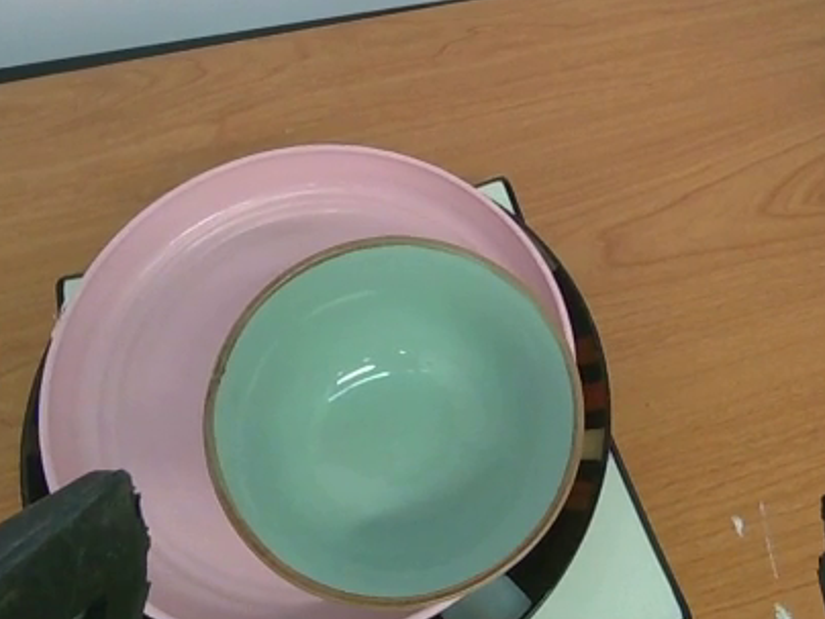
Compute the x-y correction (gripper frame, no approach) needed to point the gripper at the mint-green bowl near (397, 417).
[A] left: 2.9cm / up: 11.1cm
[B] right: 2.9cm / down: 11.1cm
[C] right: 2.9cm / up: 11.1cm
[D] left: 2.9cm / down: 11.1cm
D

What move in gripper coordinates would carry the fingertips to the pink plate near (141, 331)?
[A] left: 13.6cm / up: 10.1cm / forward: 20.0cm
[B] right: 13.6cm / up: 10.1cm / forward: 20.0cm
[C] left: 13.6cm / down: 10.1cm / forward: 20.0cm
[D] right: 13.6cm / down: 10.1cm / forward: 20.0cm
C

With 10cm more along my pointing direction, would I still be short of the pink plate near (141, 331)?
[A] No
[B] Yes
B

